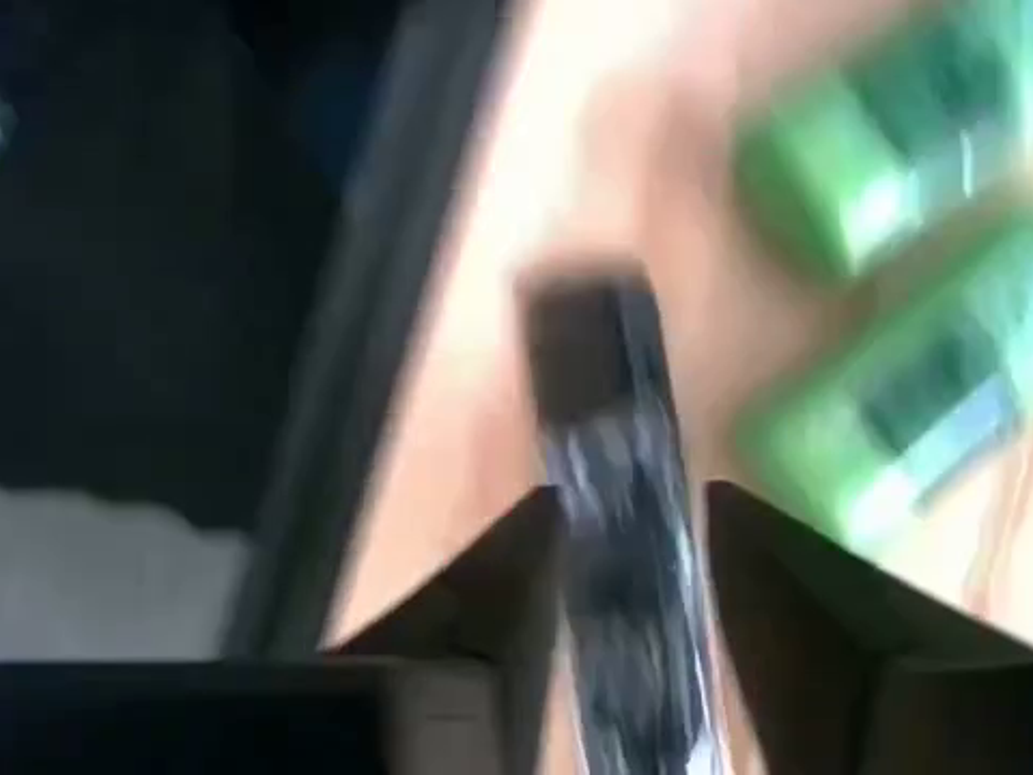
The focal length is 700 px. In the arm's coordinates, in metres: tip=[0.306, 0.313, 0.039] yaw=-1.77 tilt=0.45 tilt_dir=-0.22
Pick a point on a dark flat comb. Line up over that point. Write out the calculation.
Dark flat comb: at (597, 410)
Where the gripper would land: (638, 500)
Offset right in the image ≈ -0.007 m
Offset up in the image ≈ 0.016 m
Image right, in the arm's axes = (cos(yaw), sin(yaw)) = (cos(-1.77), sin(-1.77)) = (-0.198, -0.980)
Image up, in the arm's axes = (-sin(yaw), cos(yaw)) = (0.980, -0.198)
Move = offset right × image right + offset up × image up = -0.007 × (-0.198, -0.980) + 0.016 × (0.980, -0.198) = (0.017, 0.004) m
New position = tip + move = (0.306, 0.313) + (0.017, 0.004) = (0.323, 0.317) m
Distance to move = √(0.017² + 0.004²) = 0.017 m
Lined up already (within 0.02 m)? 0.017 < 0.02, so yes
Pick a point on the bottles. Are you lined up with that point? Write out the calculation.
Bottles: at (952, 369)
Where the gripper would land: (638, 500)
Offset right in the image ≈ 0.061 m
Offset up in the image ≈ 0.025 m
Image right, in the arm's axes = (cos(yaw), sin(yaw)) = (cos(-1.77), sin(-1.77)) = (-0.198, -0.980)
Image up, in the arm's axes = (-sin(yaw), cos(yaw)) = (0.980, -0.198)
Move = offset right × image right + offset up × image up = 0.061 × (-0.198, -0.980) + 0.025 × (0.980, -0.198) = (0.012, -0.065) m
New position = tip + move = (0.306, 0.313) + (0.012, -0.065) = (0.318, 0.248) m
Distance to move = √(0.012² + (-0.065)²) = 0.066 m
Lined up (within 0.02 m)? 0.066 ≥ 0.02, so no
